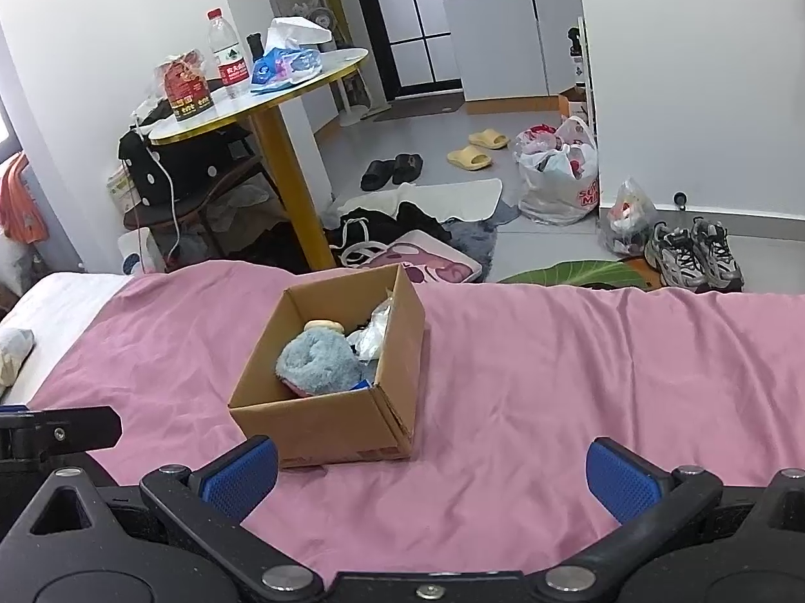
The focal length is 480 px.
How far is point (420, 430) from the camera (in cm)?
45.7
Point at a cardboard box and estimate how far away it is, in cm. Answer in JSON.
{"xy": [368, 423], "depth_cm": 39.0}
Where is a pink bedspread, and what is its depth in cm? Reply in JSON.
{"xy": [740, 386], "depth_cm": 38.2}
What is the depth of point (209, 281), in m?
0.754
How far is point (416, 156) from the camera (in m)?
2.053
